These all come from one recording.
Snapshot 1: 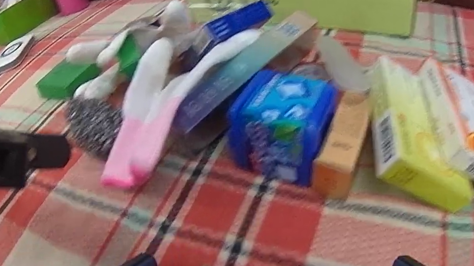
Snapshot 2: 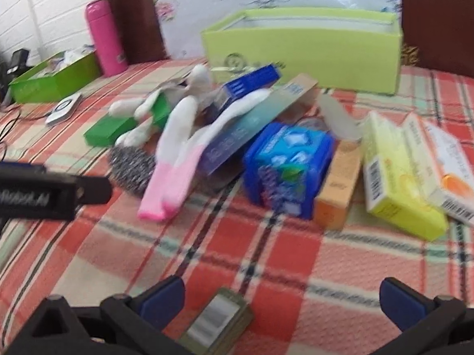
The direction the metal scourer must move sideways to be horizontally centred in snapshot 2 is right.
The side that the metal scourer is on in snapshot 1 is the left.
